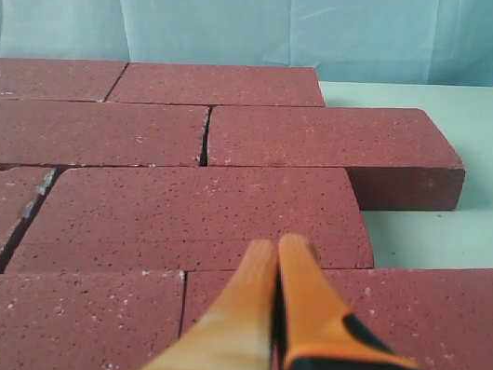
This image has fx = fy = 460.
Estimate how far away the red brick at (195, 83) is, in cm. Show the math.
Actual size ~ 23.1 cm
Endpoints: (119, 82), (319, 87)
Size in pixels = sqrt((319 - 119)**2 + (87 - 82)**2) = 200 px
Depth = focal length * actual size / size in pixels = 460 * 23.1 / 200 = 53.1 cm
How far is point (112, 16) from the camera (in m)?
0.677
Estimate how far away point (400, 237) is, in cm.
40.6
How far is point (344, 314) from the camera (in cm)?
8.1
